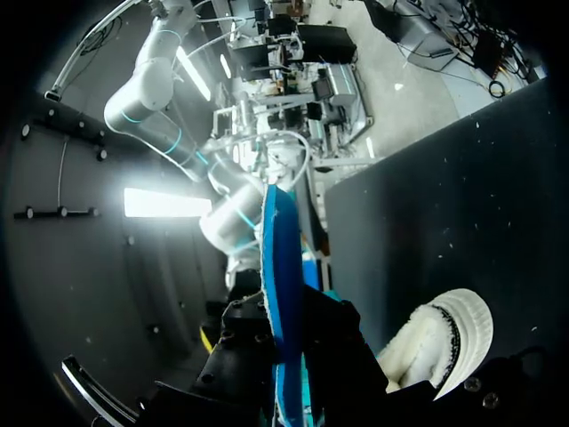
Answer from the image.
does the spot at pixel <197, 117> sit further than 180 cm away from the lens Yes
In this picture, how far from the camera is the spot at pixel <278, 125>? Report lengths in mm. About 3429 mm
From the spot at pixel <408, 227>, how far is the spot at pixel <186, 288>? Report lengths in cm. About 415.0 cm
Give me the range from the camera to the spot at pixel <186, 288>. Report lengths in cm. About 332.3 cm
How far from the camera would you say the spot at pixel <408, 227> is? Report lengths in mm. About 188 mm
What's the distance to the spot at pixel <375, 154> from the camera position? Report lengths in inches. About 60.6 in
